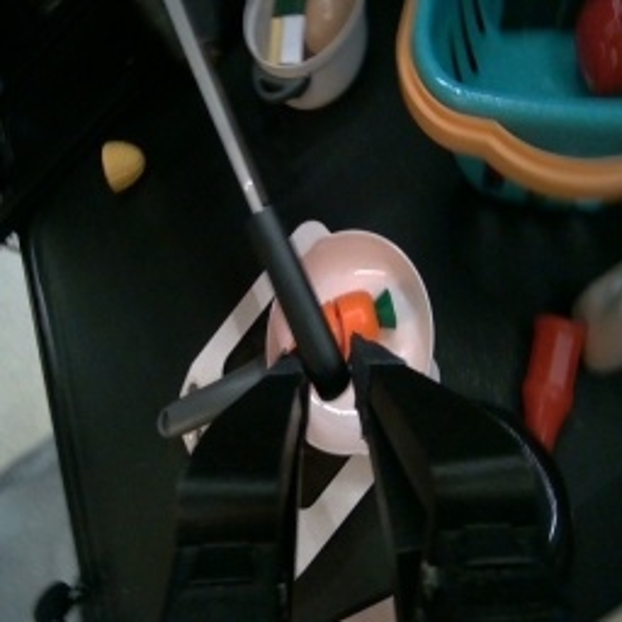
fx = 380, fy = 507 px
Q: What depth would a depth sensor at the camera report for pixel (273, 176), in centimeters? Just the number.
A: 37.2
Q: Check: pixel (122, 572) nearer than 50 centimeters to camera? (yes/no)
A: Yes.
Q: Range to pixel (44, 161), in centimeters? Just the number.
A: 46.1
